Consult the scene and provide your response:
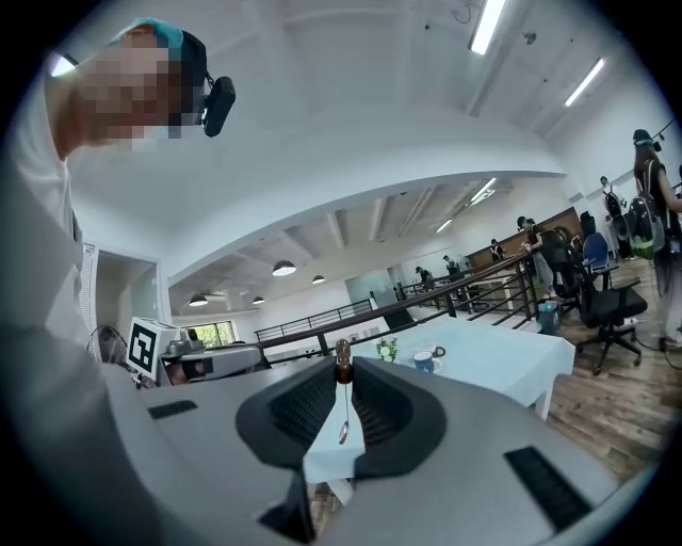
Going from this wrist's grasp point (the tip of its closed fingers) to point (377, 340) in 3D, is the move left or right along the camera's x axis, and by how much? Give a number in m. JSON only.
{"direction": "right", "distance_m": 0.306}

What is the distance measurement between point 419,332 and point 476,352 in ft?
1.889

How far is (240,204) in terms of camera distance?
1.754 m

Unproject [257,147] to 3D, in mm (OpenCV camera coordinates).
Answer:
(-1233, -1821, 1805)

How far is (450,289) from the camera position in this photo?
1.407 m

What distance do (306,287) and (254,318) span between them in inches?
114.65

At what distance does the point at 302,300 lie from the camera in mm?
6980

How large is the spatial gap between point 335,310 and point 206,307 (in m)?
5.014

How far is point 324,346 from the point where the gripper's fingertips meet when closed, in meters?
1.544

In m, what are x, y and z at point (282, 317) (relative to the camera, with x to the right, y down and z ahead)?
(-2.706, 1.943, 6.877)

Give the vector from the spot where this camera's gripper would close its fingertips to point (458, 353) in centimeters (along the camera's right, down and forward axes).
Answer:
(56.4, 32.9, 52.5)

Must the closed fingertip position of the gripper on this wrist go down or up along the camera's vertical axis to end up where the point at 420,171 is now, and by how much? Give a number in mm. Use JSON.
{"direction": "up", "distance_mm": 1274}

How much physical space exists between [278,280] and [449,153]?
23.598 feet

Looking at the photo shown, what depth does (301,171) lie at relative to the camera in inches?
68.22

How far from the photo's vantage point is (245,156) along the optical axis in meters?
1.808

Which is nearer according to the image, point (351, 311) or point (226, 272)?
point (226, 272)

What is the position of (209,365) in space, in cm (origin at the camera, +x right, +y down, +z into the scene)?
(-17.6, 12.0, 15.9)

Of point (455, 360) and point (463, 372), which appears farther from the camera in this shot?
point (455, 360)

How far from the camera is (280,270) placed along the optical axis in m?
3.318

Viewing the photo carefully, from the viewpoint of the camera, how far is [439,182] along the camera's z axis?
1.724m

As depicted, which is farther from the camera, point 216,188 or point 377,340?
point 216,188

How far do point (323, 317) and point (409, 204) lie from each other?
5669 millimetres

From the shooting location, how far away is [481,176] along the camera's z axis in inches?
65.72

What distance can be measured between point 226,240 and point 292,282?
544.9cm

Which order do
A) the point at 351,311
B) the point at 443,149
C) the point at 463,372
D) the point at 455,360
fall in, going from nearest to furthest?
the point at 463,372, the point at 455,360, the point at 443,149, the point at 351,311

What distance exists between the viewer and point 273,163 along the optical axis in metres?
1.777

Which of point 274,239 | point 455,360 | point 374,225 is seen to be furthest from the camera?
point 374,225
